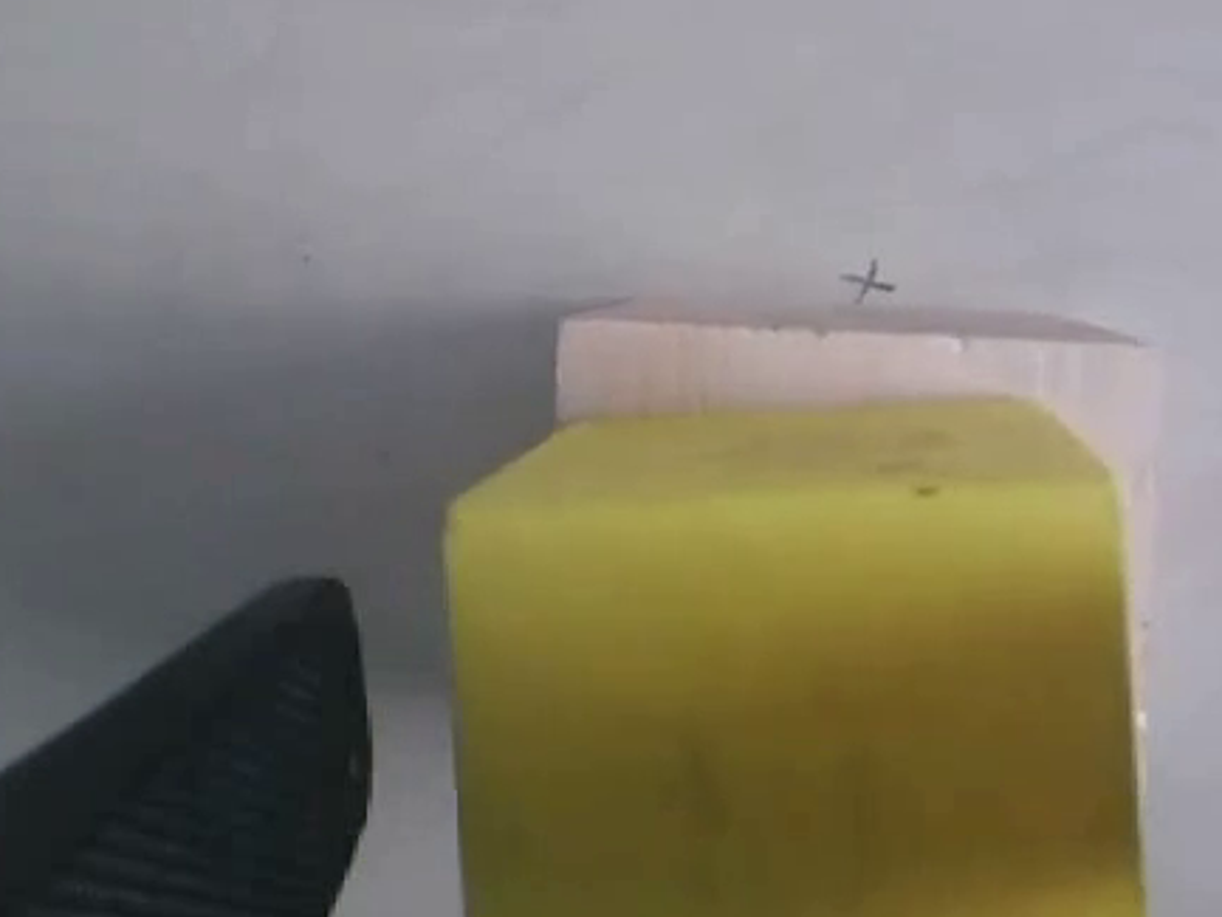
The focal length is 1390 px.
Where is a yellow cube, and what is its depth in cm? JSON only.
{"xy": [797, 706], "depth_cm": 11.7}
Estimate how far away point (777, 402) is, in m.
0.180
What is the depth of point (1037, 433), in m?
0.148
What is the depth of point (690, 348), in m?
0.180
